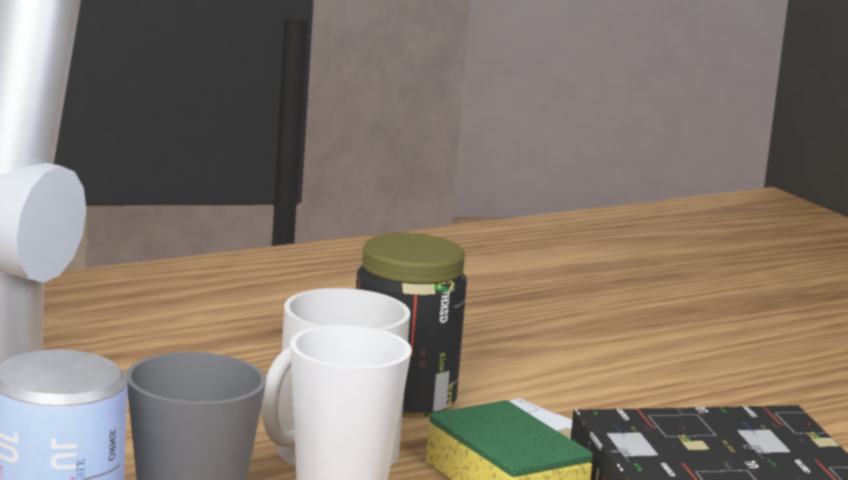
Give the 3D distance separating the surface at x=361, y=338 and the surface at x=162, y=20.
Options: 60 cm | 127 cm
127 cm
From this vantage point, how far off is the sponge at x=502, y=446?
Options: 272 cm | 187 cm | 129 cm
129 cm
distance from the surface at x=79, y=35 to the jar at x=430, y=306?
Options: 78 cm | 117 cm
117 cm
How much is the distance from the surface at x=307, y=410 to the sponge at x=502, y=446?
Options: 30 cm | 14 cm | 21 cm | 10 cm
14 cm
